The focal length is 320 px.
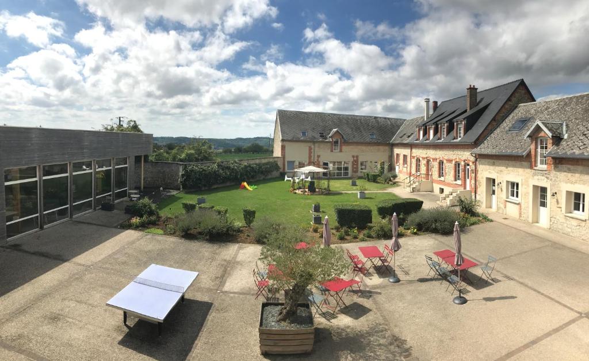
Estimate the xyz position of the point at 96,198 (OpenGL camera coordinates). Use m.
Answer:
(-10.55, -0.95, -17.20)

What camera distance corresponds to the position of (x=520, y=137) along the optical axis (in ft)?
57.9

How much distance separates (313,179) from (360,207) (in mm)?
14447

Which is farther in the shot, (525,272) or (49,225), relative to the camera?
(49,225)

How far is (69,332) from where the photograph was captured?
22.6ft

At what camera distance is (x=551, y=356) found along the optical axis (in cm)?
632

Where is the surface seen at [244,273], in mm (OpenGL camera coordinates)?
(-1639, -3035, -10492)

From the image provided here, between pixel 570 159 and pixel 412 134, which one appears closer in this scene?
pixel 570 159

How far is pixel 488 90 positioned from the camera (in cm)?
2477

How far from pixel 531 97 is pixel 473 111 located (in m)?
3.67

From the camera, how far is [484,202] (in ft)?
63.5

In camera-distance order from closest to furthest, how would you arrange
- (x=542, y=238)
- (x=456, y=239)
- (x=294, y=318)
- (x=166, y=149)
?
(x=294, y=318)
(x=456, y=239)
(x=542, y=238)
(x=166, y=149)

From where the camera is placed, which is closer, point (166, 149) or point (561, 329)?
point (561, 329)

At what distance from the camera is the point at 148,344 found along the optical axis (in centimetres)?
675

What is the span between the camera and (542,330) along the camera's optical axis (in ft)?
23.6

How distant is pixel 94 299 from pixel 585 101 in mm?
21991

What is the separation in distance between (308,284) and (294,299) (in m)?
0.49

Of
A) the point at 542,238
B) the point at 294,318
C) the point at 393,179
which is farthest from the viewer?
the point at 393,179

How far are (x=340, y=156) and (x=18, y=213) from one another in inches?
1188

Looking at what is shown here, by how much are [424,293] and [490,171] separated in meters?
13.1

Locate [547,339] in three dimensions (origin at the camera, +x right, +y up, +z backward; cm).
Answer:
(538, -339, -685)

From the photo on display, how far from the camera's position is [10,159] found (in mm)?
11578

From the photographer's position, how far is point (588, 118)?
14562 mm
